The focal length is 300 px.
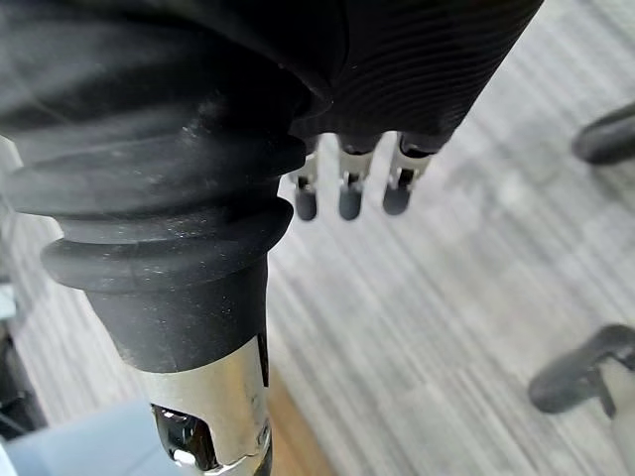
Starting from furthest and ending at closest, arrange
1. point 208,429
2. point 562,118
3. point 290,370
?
1. point 290,370
2. point 562,118
3. point 208,429

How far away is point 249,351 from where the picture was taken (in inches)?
3.19

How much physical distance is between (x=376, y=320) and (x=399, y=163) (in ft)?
1.69

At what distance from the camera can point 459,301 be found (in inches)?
21.40

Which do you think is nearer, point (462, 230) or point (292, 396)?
point (462, 230)

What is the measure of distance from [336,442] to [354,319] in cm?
32.1

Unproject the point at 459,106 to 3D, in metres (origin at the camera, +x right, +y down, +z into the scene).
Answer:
(0.046, -0.044, 0.092)

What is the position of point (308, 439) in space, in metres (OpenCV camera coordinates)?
(-0.007, 0.476, 0.755)

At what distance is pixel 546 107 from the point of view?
17.92 inches

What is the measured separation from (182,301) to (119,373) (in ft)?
4.45

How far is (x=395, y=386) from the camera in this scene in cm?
62.1

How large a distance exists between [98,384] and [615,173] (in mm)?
1676

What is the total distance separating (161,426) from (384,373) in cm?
61.8

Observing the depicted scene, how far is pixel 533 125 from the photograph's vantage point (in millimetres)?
465

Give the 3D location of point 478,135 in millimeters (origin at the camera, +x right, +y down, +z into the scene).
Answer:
(277, -190, 497)

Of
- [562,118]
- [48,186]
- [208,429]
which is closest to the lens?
[48,186]

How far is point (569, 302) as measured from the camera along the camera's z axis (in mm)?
473

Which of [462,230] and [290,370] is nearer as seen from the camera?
[462,230]

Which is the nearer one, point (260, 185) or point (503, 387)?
point (260, 185)

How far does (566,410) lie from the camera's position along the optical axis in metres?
0.49

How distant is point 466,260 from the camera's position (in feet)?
1.74

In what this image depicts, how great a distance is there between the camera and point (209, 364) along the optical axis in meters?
0.07

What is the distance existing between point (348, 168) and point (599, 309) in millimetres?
540
